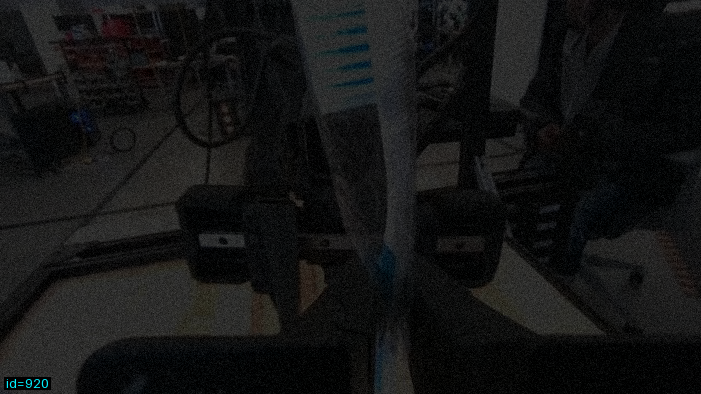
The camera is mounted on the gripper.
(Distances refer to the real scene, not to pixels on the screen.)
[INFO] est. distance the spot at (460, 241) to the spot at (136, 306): 51.0 cm.
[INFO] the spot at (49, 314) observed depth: 51.5 cm.
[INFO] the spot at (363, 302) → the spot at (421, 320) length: 1.4 cm.
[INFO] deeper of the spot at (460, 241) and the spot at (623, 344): The spot at (460, 241).
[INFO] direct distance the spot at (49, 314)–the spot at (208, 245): 49.3 cm.
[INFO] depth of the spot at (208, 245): 20.9 cm.
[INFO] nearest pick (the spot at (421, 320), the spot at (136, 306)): The spot at (421, 320).
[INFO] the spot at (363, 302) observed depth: 7.0 cm.
